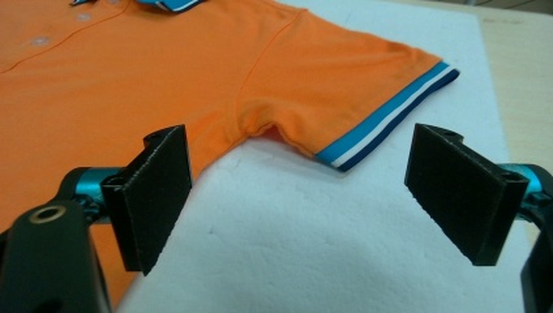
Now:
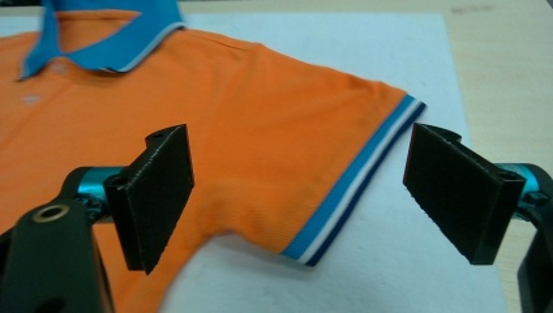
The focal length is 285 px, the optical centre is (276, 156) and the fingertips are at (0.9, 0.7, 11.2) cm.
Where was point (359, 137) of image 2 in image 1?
[395, 85]
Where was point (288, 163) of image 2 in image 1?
[328, 94]
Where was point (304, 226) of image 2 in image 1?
[341, 137]
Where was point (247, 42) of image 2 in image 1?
[293, 6]
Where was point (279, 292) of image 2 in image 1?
[311, 190]
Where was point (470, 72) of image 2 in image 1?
[498, 66]
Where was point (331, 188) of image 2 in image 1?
[367, 116]
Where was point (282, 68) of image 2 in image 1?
[325, 29]
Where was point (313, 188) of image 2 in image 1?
[351, 113]
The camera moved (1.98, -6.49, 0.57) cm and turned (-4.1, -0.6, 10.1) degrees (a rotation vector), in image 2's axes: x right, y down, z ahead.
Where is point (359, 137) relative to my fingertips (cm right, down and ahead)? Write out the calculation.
In image 1: (395, 85)
Lens distortion: small
Corrected for the turn = (395, 85) rotated by (4.1, 0.6, -10.1) degrees = (385, 42)
Parallax in y = 42 - 137 = -95 px
Pixels from centre = 42 - 156 = -114 px
Depth = (focal length * move down - pixels from centre * move ahead) / parallax = (285 * (-6.49) - (-114) * 0.57) / (-95) = (-1849.65 - (-64.98)) / (-95) = -1784.67 / (-95) = 18.8 cm
Right of the camera = (x - centre x) * depth / focal length = (359 - 276) * 18.8 / 285 = 5.5 cm
Down from the camera = (y - centre y) * depth / focal length = (137 - 156) * 18.8 / 285 = -1.3 cm
Offset = (right, down, depth) - fingertips = (5.5, -1.3, 18.8) - (0.9, 0.7, 11.2) = (4.6, -2.0, 7.6) cm
If I closed now, would that point be between the fingertips? no
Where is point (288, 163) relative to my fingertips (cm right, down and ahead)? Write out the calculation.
In image 1: (328, 94)
Lens distortion: small
Corrected for the turn = (328, 94) rotated by (4.1, 0.6, -10.1) degrees = (318, 64)
Parallax in y = 64 - 163 = -99 px
Pixels from centre = 64 - 156 = -92 px
Depth = (focal length * move down - pixels from centre * move ahead) / parallax = (285 * (-6.49) - (-92) * 0.57) / (-99) = (-1849.65 - (-52.44)) / (-99) = -1797.21 / (-99) = 18.2 cm
Right of the camera = (x - centre x) * depth / focal length = (288 - 276) * 18.2 / 285 = 0.8 cm
Down from the camera = (y - centre y) * depth / focal length = (163 - 156) * 18.2 / 285 = 0.4 cm
Offset = (right, down, depth) - fingertips = (0.8, 0.4, 18.2) - (0.9, 0.7, 11.2) = (-0.1, -0.3, 7.0) cm
If I closed now, would that point be between the fingertips? no
